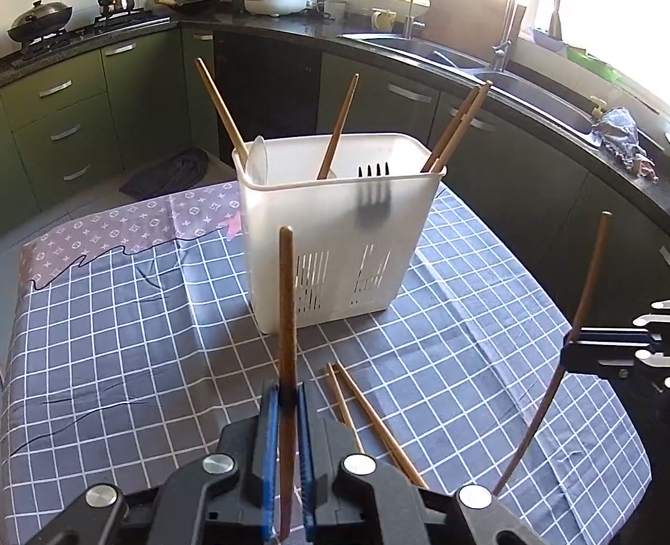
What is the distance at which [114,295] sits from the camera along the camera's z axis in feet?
1.066

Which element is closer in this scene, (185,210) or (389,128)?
(185,210)

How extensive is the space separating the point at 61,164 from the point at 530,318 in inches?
69.34

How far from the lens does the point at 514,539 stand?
2.06 inches

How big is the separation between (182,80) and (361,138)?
166.6 cm

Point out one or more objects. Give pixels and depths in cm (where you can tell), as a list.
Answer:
- table [120,341]: 29.0 cm
- upright wooden chopstick [286,329]
- white plastic utensil caddy [337,232]: 25.2 cm
- black fork [375,190]: 23.4 cm

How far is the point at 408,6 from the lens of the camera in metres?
1.180

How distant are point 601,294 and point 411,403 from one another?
0.737 meters

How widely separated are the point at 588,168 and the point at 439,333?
60.5 cm

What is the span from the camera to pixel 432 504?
0.070 metres

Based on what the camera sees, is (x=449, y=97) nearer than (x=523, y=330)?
No

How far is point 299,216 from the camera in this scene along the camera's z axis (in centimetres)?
22.9

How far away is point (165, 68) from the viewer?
4.602 feet

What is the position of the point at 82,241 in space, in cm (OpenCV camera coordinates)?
(-30.1, -4.3, 37.2)

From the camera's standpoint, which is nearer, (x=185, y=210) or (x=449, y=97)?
(x=185, y=210)

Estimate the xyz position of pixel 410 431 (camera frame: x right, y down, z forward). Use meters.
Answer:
(0.063, 0.124, 0.274)

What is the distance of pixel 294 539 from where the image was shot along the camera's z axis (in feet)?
0.667

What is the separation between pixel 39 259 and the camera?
0.343 meters
